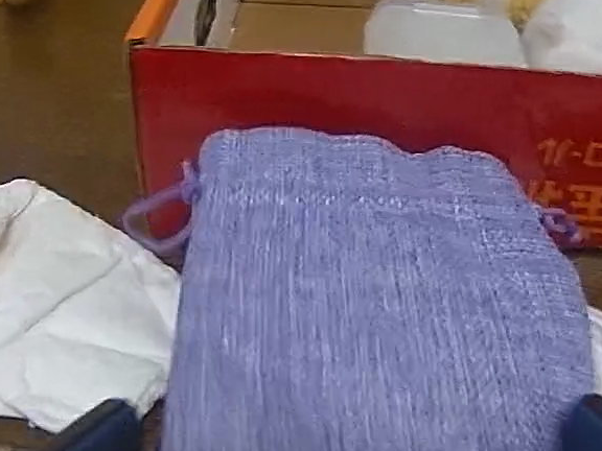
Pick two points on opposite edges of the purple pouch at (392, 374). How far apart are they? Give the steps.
Real span ≈ 8.5 cm
Edges: (169, 383), (591, 367)
Span in the image = sqrt((591 - 169)^2 + (383 - 367)^2) = 422 px
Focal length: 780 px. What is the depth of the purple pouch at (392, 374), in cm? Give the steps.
Depth = focal length * real span / span in the image = 780 * 8.5 / 422 = 15.7 cm
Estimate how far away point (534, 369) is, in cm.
14.9
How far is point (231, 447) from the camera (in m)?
0.141
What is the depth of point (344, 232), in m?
0.180
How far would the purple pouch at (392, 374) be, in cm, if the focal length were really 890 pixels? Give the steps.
Depth = focal length * real span / span in the image = 890 * 8.5 / 422 = 17.9 cm
